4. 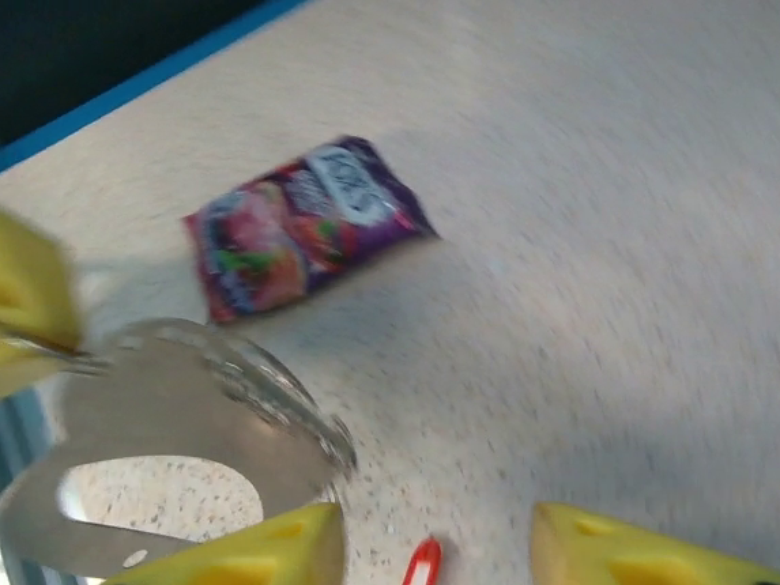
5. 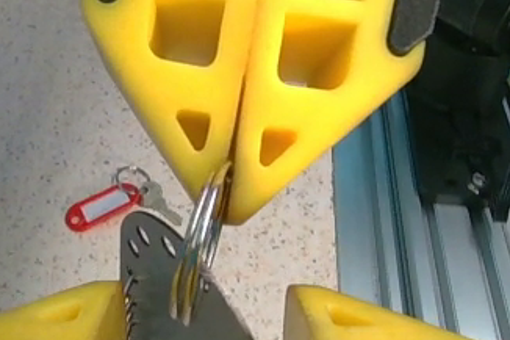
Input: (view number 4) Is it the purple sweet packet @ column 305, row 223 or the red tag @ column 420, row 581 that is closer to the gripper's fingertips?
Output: red tag
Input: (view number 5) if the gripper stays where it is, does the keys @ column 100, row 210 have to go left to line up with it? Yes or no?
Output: no
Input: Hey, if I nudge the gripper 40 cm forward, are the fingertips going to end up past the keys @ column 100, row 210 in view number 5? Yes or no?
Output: yes
